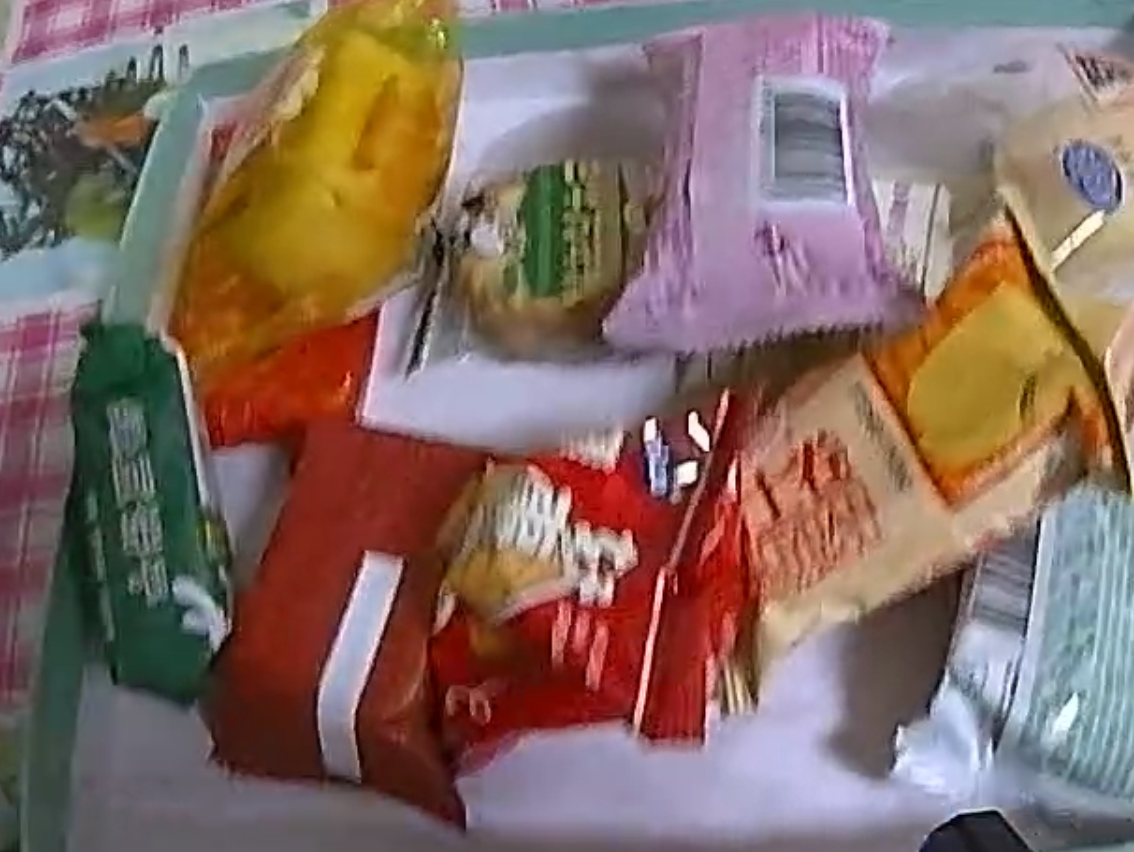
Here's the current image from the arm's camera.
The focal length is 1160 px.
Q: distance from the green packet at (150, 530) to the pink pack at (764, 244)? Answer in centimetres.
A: ~13.2 centimetres
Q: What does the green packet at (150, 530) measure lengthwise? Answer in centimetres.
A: ~7.7 centimetres
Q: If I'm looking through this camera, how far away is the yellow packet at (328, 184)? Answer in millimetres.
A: ~246 millimetres
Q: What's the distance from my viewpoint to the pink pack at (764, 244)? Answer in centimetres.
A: ~21.4 centimetres
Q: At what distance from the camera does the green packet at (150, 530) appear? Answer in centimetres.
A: ~22.1 centimetres
